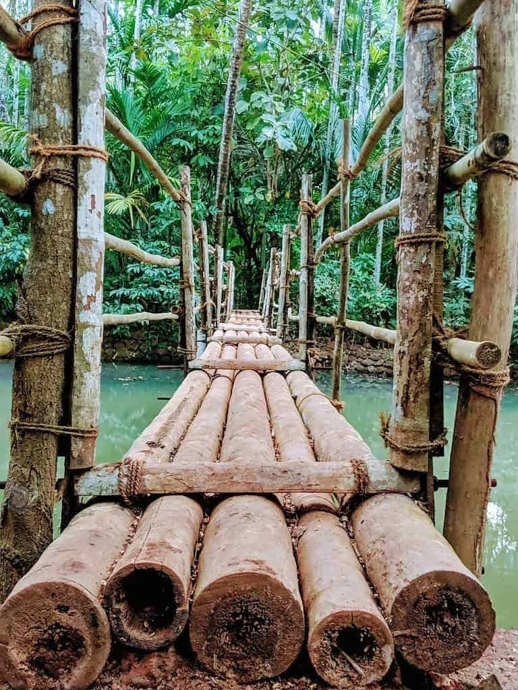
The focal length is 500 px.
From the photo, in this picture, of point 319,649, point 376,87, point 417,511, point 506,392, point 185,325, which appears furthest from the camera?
point 376,87

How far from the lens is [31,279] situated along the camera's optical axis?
1289 mm

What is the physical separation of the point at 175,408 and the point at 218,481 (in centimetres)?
88

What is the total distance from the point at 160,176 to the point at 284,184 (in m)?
9.71

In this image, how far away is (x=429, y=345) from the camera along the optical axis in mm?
1285

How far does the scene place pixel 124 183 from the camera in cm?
933

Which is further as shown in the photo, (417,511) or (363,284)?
(363,284)

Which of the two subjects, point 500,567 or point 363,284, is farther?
point 363,284

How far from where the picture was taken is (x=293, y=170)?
11.6 meters

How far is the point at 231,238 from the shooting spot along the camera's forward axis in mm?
12828

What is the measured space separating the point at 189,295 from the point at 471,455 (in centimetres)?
232

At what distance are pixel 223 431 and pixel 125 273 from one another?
7917 millimetres

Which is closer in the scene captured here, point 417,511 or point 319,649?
point 319,649

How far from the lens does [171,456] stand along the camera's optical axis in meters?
1.58

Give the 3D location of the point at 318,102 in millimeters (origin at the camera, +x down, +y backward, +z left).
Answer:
(-5148, -10633, -1267)

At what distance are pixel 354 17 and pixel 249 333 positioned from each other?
10.0 meters

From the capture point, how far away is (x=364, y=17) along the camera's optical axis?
33.4ft

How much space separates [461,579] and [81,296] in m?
1.08

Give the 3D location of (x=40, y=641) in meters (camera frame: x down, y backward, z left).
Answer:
(0.54, -0.90, 0.39)

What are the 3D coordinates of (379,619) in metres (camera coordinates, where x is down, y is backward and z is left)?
(0.48, -0.88, -0.21)

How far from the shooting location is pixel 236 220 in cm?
1248

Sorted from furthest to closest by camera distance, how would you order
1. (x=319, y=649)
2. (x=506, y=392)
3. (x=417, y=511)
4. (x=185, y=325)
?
(x=506, y=392) > (x=185, y=325) > (x=417, y=511) > (x=319, y=649)

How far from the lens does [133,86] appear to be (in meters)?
9.70
